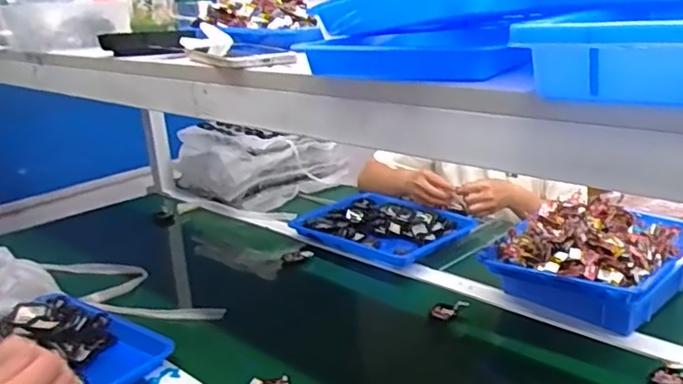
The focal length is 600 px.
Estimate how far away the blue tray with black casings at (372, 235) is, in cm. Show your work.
Edge pixels: (290, 226), (478, 222)
True size: about 39.2 cm
Size in pixels = sqrt((478 - 290)^2 + (226 - 222)^2) = 188 px
Distance = focal length * true size / size in pixels = 600 * 39.2 / 188 = 125.1 cm
